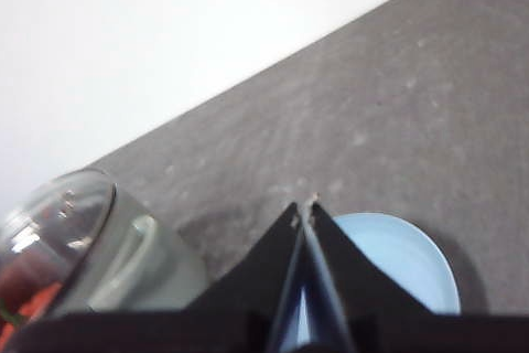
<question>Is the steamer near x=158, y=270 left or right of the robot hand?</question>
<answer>From what I can see, left.</answer>
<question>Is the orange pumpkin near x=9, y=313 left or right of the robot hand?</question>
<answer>From what I can see, left.</answer>
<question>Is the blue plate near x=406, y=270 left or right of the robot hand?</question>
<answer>From what I can see, right.</answer>
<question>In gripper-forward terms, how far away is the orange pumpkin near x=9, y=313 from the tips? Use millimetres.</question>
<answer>227mm forward.</answer>
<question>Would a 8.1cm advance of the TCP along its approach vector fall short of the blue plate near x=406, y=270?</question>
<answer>Yep.</answer>
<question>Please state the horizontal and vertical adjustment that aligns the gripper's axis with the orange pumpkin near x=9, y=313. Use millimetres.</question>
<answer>Shift 255mm left and 241mm down.</answer>
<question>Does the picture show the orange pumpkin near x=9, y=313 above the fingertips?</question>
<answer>Nope.</answer>
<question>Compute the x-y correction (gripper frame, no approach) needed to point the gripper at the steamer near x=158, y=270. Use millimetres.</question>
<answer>Move the gripper 105mm left and 159mm down.</answer>
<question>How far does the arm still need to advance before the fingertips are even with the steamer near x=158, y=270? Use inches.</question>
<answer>Around 7.1in to go.</answer>
